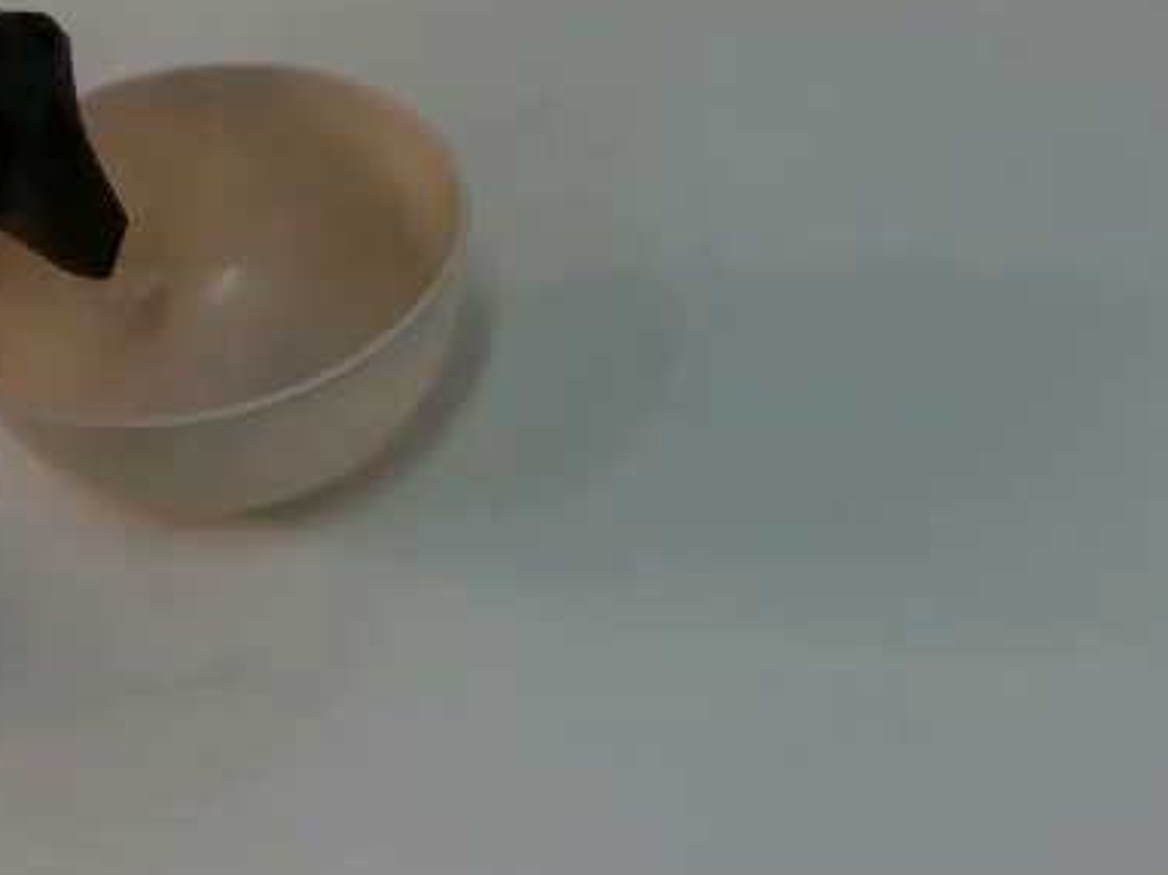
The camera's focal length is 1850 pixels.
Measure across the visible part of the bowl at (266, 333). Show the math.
Real size ≈ 13.8 cm
Edges: (25, 439), (423, 122)
Size in pixels = √((423 − 25)² + (439 − 122)²) = 509 px
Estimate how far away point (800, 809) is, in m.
0.453
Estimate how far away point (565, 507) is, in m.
0.520
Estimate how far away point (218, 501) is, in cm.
48.8
